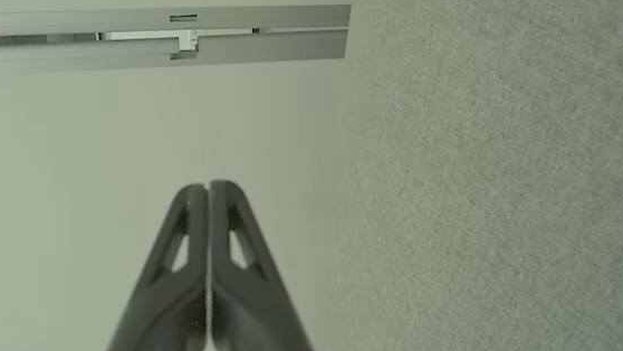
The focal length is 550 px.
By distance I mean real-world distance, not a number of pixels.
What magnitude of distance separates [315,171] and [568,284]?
2.209 ft

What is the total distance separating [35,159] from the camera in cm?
74.3

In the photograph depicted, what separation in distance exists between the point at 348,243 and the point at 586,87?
0.25m

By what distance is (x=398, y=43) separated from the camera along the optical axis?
0.33m

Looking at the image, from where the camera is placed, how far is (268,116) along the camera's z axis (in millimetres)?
808

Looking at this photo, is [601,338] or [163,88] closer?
[601,338]

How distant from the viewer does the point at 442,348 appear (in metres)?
0.29

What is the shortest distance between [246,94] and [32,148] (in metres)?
0.32

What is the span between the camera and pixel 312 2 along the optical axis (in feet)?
2.40

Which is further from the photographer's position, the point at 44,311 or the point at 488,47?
the point at 44,311

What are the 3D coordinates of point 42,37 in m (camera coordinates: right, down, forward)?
(-0.349, -0.182, 0.666)

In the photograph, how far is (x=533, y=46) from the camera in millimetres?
217

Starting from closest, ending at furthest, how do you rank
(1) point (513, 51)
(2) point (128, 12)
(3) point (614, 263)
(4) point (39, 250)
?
(3) point (614, 263) → (1) point (513, 51) → (2) point (128, 12) → (4) point (39, 250)

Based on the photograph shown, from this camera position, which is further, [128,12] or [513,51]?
[128,12]

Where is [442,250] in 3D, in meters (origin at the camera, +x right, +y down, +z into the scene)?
(0.060, 0.036, 0.285)

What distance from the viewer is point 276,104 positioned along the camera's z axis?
798 mm

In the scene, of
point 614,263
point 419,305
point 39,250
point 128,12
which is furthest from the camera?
point 39,250

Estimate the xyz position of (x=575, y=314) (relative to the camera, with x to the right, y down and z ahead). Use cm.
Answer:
(8.5, 4.6, 20.6)

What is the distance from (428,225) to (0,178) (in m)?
0.68

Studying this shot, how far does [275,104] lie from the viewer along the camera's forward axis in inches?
31.40

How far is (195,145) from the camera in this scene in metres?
0.80

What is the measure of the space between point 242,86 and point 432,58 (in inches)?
20.20

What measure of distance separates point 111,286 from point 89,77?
0.39 metres
